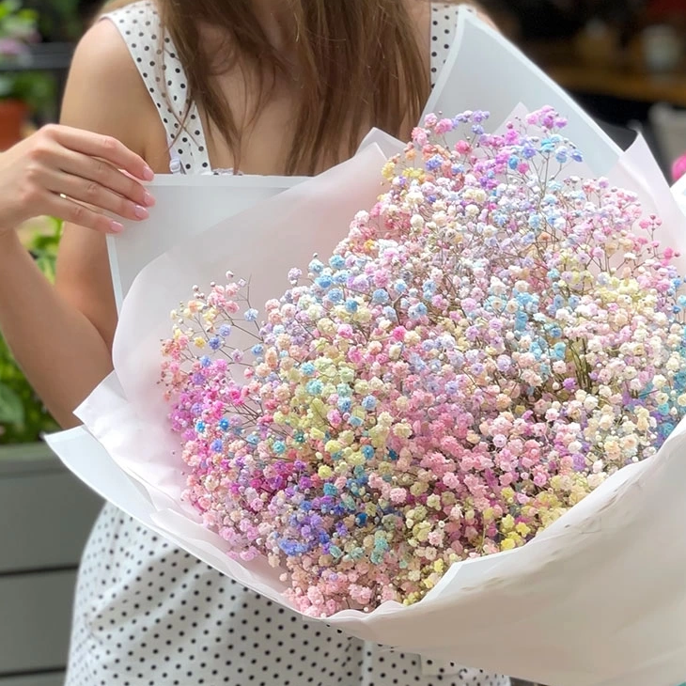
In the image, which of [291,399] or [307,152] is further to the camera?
[307,152]

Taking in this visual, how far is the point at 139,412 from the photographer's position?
1.34m

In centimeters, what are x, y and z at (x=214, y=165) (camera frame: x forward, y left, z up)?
(153, 12, 17)

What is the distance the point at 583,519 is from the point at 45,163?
22.2 inches

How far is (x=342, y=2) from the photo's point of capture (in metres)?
1.52

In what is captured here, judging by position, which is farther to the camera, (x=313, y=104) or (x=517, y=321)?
(x=313, y=104)

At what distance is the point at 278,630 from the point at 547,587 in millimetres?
427

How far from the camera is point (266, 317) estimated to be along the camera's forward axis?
135cm

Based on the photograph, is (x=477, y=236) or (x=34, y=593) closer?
(x=477, y=236)

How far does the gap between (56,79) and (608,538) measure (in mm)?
2538

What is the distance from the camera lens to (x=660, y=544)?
1.18 metres

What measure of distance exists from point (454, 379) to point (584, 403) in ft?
0.31

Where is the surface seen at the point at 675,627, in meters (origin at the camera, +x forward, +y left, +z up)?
(1.27, -0.26, -0.22)

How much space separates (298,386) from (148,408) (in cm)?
21

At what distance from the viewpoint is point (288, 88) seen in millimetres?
1562

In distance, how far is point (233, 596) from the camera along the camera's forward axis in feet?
5.01

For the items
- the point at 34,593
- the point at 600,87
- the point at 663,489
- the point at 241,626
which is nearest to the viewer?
the point at 663,489

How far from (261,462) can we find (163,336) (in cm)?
20

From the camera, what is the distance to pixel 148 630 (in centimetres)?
154

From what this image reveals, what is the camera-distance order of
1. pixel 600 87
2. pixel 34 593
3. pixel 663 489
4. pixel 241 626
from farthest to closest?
pixel 600 87 → pixel 34 593 → pixel 241 626 → pixel 663 489

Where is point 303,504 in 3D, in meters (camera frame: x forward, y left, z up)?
(1.18, 0.03, -0.12)

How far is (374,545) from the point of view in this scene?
116 cm

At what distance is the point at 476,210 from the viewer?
4.05 feet
